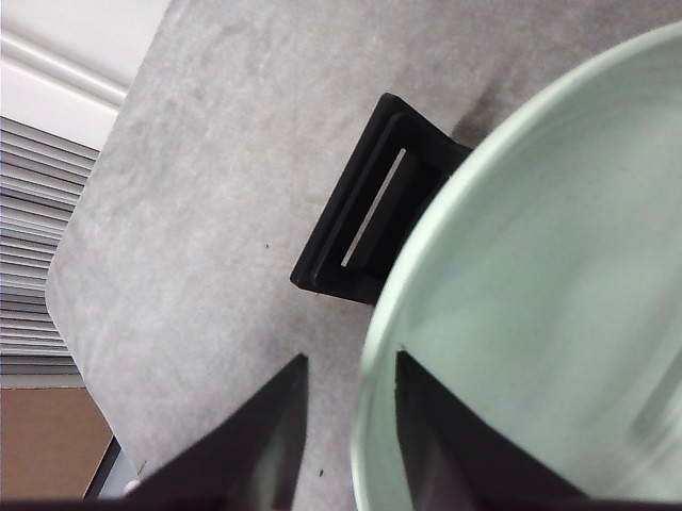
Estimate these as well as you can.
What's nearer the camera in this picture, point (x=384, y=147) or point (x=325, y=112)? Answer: Point (x=384, y=147).
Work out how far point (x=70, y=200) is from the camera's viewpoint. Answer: About 127.1 cm.
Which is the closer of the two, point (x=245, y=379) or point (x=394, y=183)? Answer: Point (x=394, y=183).
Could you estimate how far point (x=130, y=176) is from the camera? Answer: About 55.7 cm.
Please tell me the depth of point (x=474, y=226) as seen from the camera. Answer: About 13.6 cm.
